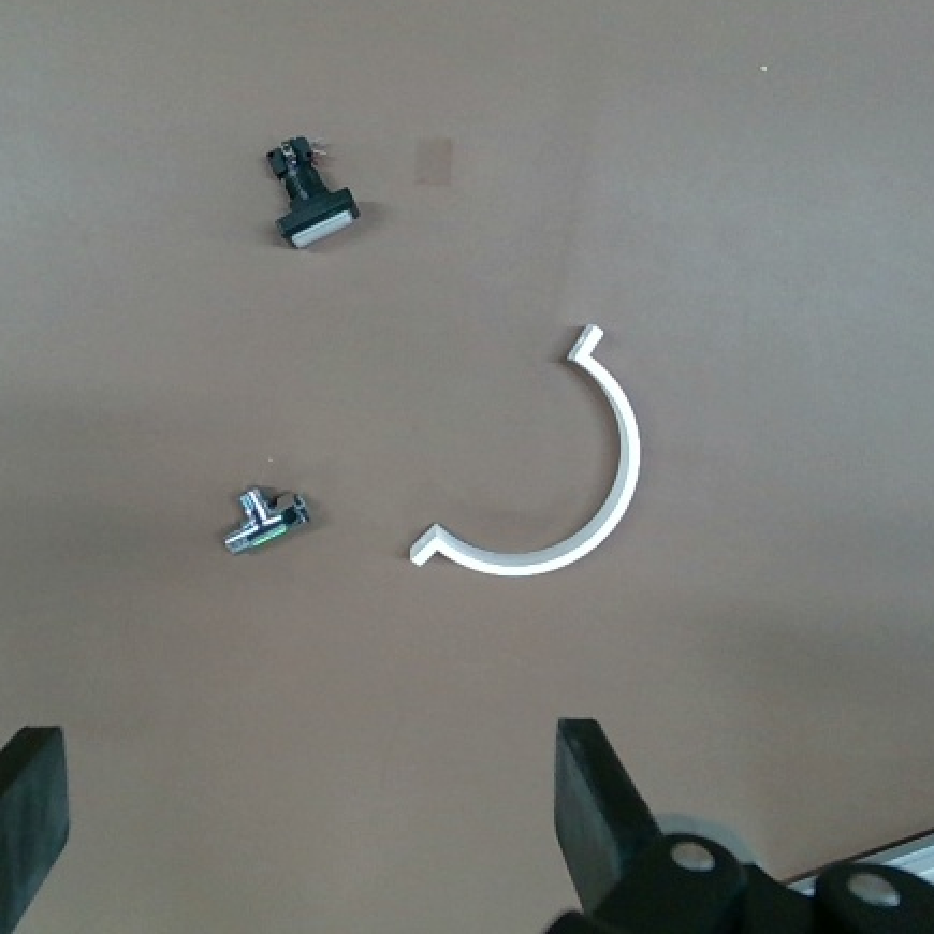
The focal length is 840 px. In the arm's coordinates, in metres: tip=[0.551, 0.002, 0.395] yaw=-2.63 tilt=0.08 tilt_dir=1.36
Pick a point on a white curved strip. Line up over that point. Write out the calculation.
White curved strip: at (439, 542)
Spot straight below the gripper: (383, 434)
Error right in the image ≈ 0.037 m
Error up in the image ≈ -0.071 m
Image right, in the arm's axes = (cos(yaw), sin(yaw)) = (cos(-2.63), sin(-2.63)) = (-0.872, -0.490)
Image up, in the arm's axes = (-sin(yaw), cos(yaw)) = (0.490, -0.872)
Move = error right * image right + error up * image up = 0.037 * (-0.872, -0.490) + (-0.071) * (0.490, -0.872) = (-0.067, 0.044) m
Target = tip + move = (0.551, 0.002) + (-0.067, 0.044) = (0.484, 0.046) m
Length of the move = sqrt((-0.067)^2 + 0.044^2) = 0.080 m
Lined up already (within 0.02 m)? 0.080 >= 0.02, so no
